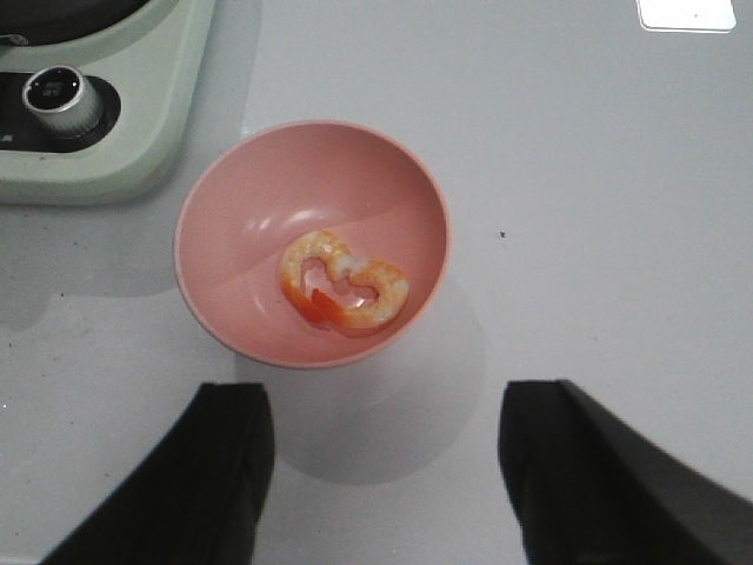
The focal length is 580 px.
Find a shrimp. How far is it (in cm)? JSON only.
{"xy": [372, 273], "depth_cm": 31.8}
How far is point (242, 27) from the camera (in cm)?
41.7
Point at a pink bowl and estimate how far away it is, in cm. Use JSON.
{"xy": [301, 177], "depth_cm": 32.6}
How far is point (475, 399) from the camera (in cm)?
30.6
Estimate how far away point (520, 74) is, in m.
0.394
